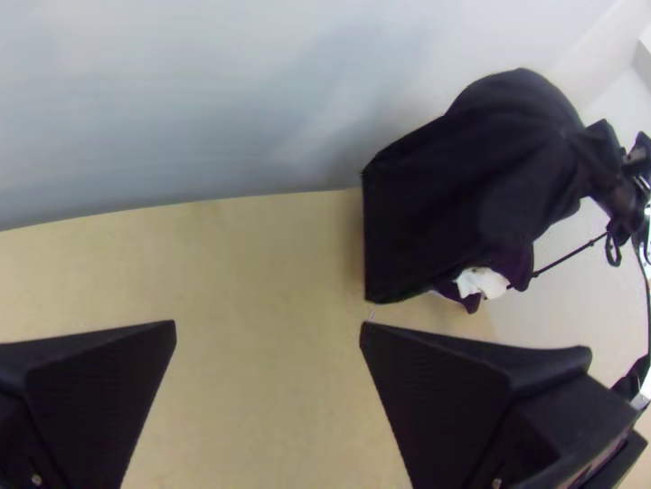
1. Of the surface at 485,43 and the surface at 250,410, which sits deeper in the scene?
The surface at 485,43.
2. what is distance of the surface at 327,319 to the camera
~17.0 in.
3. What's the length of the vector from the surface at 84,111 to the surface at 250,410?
~16.6 in.
